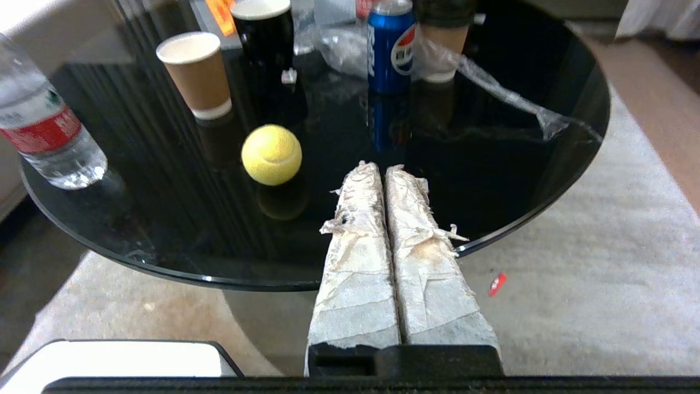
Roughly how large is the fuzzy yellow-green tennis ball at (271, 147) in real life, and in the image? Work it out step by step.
Actual span ~ 6.5 cm
Endpoints: (271, 125), (271, 185)
Span in the image = 185 - 125 = 60 px
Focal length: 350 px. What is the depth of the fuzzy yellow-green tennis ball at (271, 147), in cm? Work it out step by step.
Depth = focal length * actual span / span in the image = 350 * 6.5 / 60 = 37.9 cm
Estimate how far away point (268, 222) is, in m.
0.377
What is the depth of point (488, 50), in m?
0.600
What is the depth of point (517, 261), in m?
0.809
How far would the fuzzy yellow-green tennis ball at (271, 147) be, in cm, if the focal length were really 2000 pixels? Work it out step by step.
Depth = focal length * actual span / span in the image = 2000 * 6.5 / 60 = 216.7 cm
